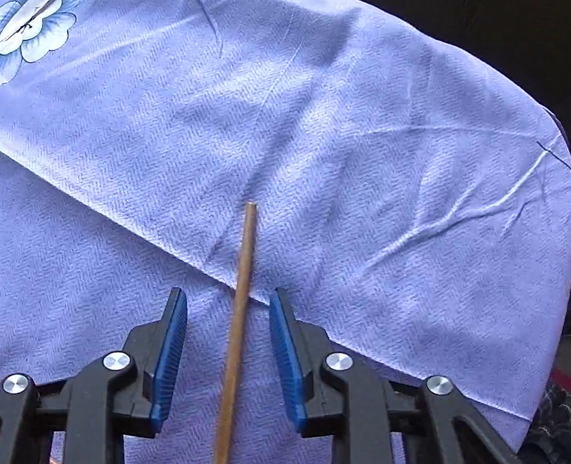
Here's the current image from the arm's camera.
The distance from the camera to the purple flowered tablecloth at (286, 104) is 6 inches.
The range from the camera to point (164, 409) is 3 inches.
In camera coordinates, the wooden chopstick at (231, 377) has a depth of 5 inches.
The 3D distance between the wooden chopstick at (231, 377) and the purple flowered tablecloth at (286, 104) comes to 5 inches.
